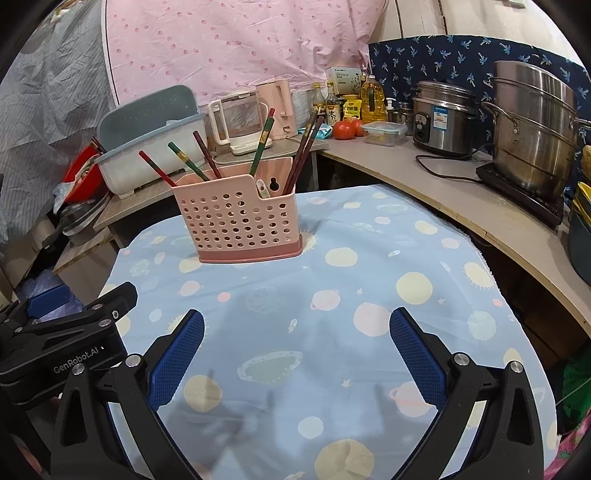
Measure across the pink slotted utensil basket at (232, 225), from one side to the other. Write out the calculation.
Real size ≈ 15.9 cm
Edge pixels: (230, 165), (243, 262)
Apparent size = √((243 − 230)² + (262 − 165)²) = 98 px
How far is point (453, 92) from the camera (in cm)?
46.3
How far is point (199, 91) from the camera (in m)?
0.711
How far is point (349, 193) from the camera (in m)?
0.533
